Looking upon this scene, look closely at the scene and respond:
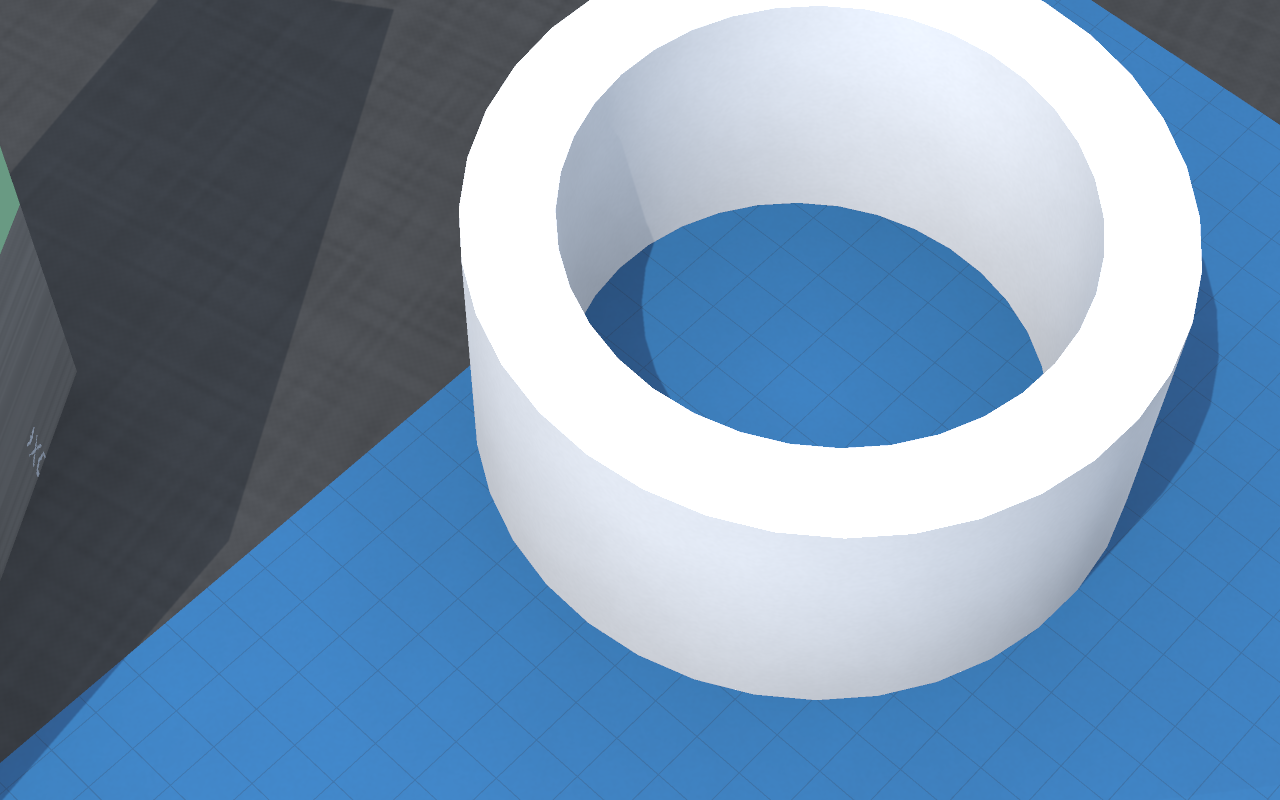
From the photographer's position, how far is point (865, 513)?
0.31 metres

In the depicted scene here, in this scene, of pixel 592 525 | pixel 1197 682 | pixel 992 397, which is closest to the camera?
pixel 592 525

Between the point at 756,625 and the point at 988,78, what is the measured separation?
0.292ft

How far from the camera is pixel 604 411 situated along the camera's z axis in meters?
0.31

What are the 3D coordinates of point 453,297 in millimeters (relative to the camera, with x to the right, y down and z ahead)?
(-30, -16, 382)

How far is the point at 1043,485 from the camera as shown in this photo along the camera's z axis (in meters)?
0.31

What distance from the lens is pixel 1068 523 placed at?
32.4cm

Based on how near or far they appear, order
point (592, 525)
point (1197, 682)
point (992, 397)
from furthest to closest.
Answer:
point (992, 397) → point (1197, 682) → point (592, 525)

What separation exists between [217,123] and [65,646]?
98 mm

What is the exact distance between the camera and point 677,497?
12.09 inches

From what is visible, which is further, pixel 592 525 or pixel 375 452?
pixel 375 452

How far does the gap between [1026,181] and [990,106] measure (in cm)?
1.3

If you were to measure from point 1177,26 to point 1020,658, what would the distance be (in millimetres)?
127

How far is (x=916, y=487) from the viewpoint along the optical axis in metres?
0.31

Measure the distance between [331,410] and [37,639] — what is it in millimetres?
56

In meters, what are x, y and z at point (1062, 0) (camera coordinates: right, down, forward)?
(0.074, -0.070, 0.417)

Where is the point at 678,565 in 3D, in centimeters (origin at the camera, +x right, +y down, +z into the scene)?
(0.5, 2.2, 32.0)

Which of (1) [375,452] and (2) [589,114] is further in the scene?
(1) [375,452]

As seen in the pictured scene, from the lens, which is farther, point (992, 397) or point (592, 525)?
point (992, 397)

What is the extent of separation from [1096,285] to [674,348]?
75mm

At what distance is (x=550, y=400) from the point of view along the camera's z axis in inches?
12.39

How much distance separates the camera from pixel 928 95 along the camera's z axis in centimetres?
36.2

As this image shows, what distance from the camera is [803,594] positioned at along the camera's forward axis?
31.8 cm
